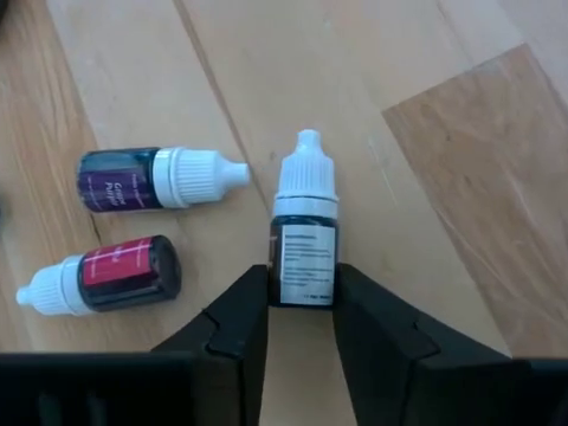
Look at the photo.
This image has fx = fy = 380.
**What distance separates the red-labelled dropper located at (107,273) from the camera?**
Approximately 10.1 centimeters.

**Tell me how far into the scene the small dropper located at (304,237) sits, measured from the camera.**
9.6 centimeters or so.

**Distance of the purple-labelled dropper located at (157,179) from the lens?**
The camera is 10.5 centimeters from the purple-labelled dropper located at (157,179).

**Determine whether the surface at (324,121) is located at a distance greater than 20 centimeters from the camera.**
No.

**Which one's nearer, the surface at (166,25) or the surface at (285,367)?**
The surface at (285,367) is nearer the lens.

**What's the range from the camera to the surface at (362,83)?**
Roughly 11.9 centimeters.

